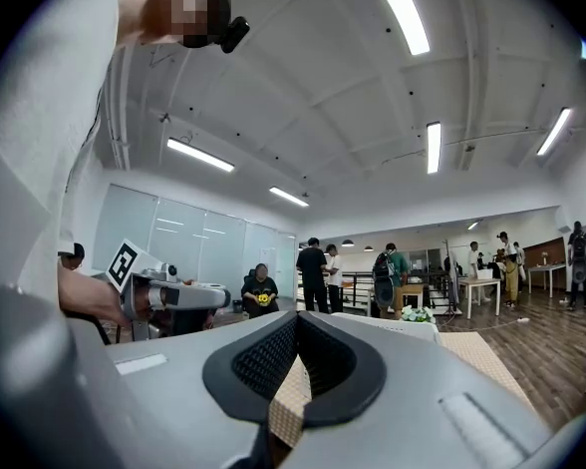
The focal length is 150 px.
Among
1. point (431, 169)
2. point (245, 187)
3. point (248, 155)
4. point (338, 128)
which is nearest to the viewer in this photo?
point (431, 169)

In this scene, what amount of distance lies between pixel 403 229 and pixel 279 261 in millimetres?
3465

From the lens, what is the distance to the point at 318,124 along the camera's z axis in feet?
7.739

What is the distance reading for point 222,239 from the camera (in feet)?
10.915

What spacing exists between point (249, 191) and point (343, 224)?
111.41 inches

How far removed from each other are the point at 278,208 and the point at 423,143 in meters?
4.144

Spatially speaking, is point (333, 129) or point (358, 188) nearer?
point (333, 129)

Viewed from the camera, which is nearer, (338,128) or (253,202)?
(338,128)

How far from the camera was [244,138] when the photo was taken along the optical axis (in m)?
2.708

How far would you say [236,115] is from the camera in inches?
85.50

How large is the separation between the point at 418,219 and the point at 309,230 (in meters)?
3.220

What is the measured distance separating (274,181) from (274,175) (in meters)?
0.269

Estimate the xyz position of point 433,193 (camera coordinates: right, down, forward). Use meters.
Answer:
(3.225, -0.960, 2.626)

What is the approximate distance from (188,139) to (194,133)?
7.21 inches

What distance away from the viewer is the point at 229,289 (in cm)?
325.1

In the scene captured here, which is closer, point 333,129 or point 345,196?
point 333,129

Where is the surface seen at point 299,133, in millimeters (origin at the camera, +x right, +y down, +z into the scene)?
(112, -1961, 2590)

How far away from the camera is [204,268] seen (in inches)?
115.43

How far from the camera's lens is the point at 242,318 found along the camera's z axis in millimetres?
2817

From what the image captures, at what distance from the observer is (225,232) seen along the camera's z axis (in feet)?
11.190

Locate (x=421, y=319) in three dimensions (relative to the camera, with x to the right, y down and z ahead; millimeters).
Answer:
(621, 420, 536)

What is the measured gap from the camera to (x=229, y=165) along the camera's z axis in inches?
91.88

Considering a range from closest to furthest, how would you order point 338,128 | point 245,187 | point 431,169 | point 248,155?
1. point 431,169
2. point 338,128
3. point 248,155
4. point 245,187
